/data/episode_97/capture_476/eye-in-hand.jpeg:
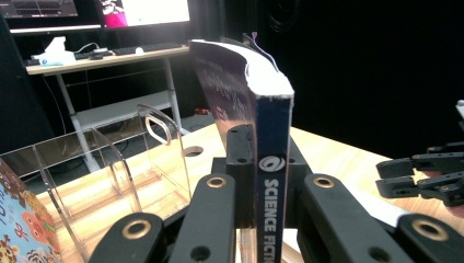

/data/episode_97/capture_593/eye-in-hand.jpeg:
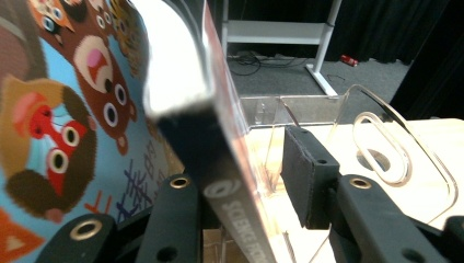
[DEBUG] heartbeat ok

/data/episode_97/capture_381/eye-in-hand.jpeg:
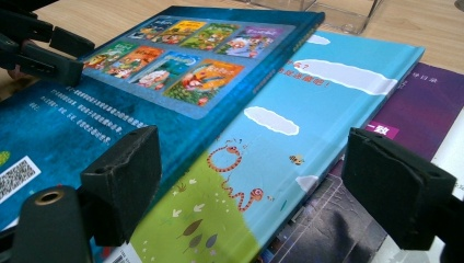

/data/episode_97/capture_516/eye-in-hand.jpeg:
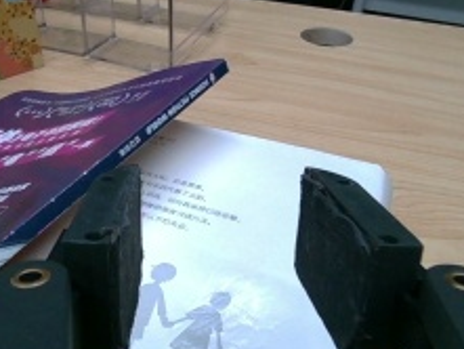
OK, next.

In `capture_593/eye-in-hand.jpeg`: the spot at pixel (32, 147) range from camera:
6.4 cm
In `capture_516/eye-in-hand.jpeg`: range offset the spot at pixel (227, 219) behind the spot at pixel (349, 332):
10.3 cm
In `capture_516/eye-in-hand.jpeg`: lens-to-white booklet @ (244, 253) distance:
17.1 cm
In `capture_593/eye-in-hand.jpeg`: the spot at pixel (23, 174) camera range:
6.1 cm
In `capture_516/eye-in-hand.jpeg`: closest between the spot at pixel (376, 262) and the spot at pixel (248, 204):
the spot at pixel (376, 262)
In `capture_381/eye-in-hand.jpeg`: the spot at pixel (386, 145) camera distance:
7.7 cm
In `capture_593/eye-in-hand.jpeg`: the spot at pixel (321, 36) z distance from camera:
173.5 cm
